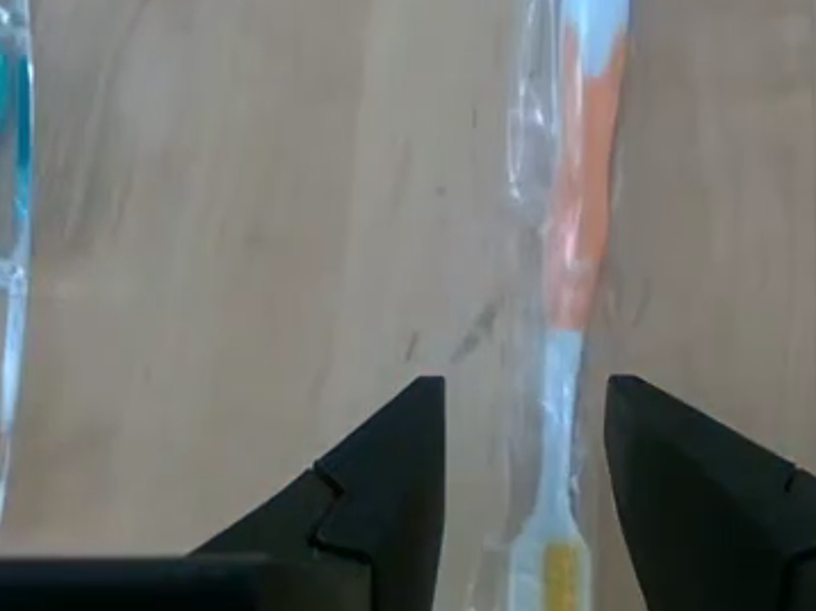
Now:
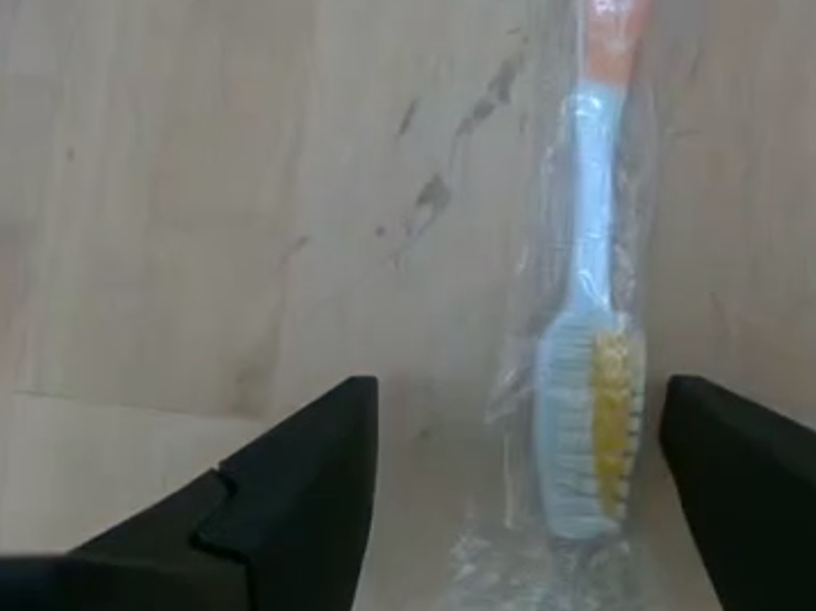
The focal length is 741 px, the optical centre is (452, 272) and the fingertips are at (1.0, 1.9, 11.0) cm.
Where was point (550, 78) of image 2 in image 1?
[524, 320]
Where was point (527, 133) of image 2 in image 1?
[507, 362]
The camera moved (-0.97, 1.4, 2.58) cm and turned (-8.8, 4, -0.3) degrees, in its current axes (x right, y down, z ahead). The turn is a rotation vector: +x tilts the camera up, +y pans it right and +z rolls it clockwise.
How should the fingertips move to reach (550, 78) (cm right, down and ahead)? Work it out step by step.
In image 1: (524, 320)
Lens distortion: small
Corrected for the turn = (524, 320) rotated by (8.8, -4, 0.3) degrees = (472, 206)
Disparity in y = 206 - 78 = 128 px
Pixels from centre = 206 - 272 = -66 px
Depth = (focal length · move down - pixels from centre · move ahead) / disparity = (741 · 1.4 - (-66) · 2.58) / 128 = (1037.4 - (-170.28)) / 128 = 1207.68 / 128 = 9.4 cm
Right of the camera = (x - centre x) · depth / focal length = (550 - 452) · 9.4 / 741 = 1.2 cm
Down from the camera = (y - centre y) · depth / focal length = (78 - 272) · 9.4 / 741 = -2.5 cm
From the fingertips = (right, down, depth) - fingertips = (1.2, -2.5, 9.4) - (1.0, 1.9, 11.0) = (0.2, -4.4, -1.6) cm
Would the fingertips close on that exact spot? no
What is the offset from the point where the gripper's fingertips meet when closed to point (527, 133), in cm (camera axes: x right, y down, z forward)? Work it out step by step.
In image 1: (507, 362)
Lens distortion: small
Corrected for the turn = (507, 362) rotated by (8.8, -4, 0.3) degrees = (455, 248)
Disparity in y = 248 - 133 = 115 px
Pixels from centre = 248 - 272 = -24 px
Depth = (focal length · move down - pixels from centre · move ahead) / disparity = (741 · 1.4 - (-24) · 2.58) / 115 = (1037.4 - (-61.92)) / 115 = 1099.32 / 115 = 9.6 cm
Right of the camera = (x - centre x) · depth / focal length = (527 - 452) · 9.6 / 741 = 1.0 cm
Down from the camera = (y - centre y) · depth / focal length = (133 - 272) · 9.6 / 741 = -1.8 cm
From the fingertips = (right, down, depth) - fingertips = (1.0, -1.8, 9.6) - (1.0, 1.9, 11.0) = (0.0, -3.7, -1.4) cm
Would the fingertips close on that exact spot? no
